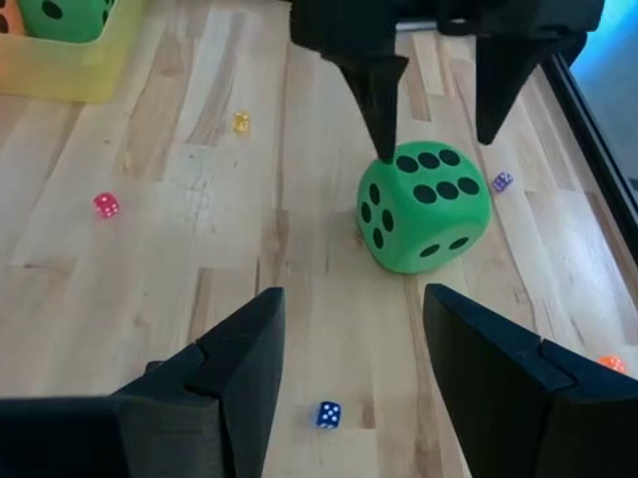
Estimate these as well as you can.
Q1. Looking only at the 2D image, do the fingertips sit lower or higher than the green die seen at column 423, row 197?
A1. Lower.

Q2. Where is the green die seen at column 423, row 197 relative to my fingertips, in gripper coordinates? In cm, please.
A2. 6.0 cm to the right, 2.4 cm down, 19.7 cm forward.

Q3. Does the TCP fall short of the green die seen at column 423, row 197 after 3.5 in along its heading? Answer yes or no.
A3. Yes.

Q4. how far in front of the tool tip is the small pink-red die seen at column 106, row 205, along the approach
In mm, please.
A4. Approx. 225 mm.

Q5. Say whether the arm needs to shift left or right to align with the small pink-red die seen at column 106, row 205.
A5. Left.

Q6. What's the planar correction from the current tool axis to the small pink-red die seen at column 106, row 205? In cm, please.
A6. 17.7 cm to the left, 3.9 cm down.

